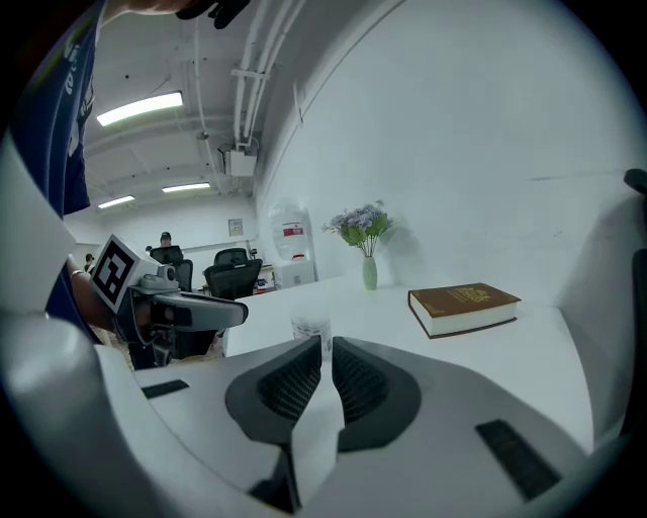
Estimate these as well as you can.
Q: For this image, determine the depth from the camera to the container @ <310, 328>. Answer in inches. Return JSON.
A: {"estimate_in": 8.9}
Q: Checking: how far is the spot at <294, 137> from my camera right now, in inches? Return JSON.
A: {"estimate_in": 53.3}
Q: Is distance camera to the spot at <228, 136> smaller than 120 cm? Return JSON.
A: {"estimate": false}
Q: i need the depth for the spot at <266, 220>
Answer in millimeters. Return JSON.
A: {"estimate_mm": 3239}
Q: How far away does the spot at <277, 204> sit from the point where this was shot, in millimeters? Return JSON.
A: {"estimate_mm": 1232}
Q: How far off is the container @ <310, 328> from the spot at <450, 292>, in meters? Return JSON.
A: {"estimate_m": 0.349}
